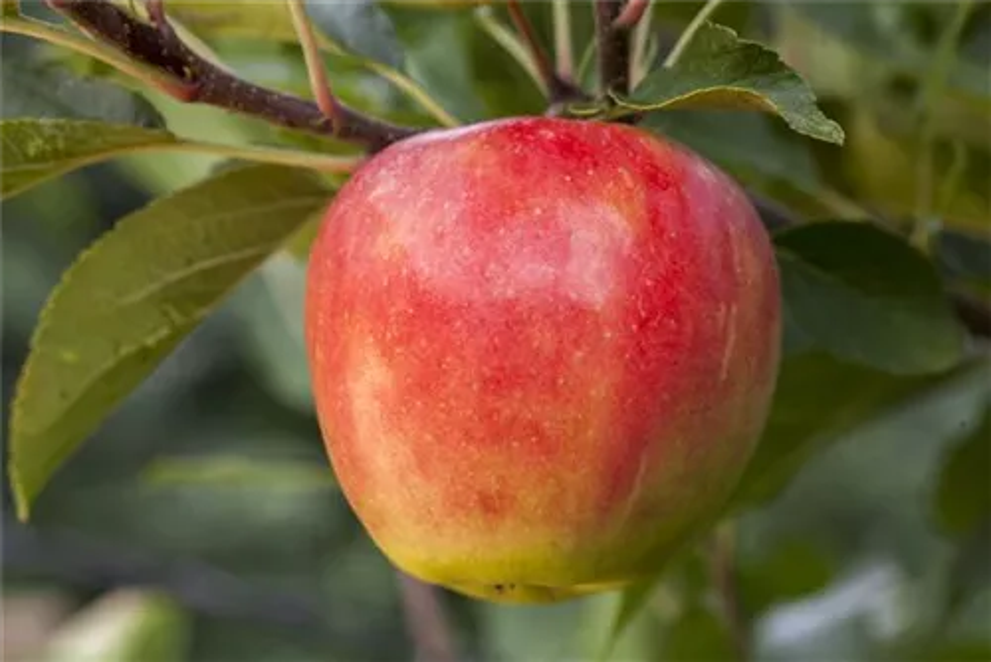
[request] how wide the apple near [540, 351] is? Use centimeters.
[reply] My estimate is 7.6 cm.
[request] Depth estimate for the apple near [540, 351], please. Use centimeters.
[reply] It's roughly 39.7 cm from the lens.
[request] The green leaf near [141, 306] is how far from the apple near [540, 351]? Use centimeters.
[reply] Around 9.8 cm, point to point.
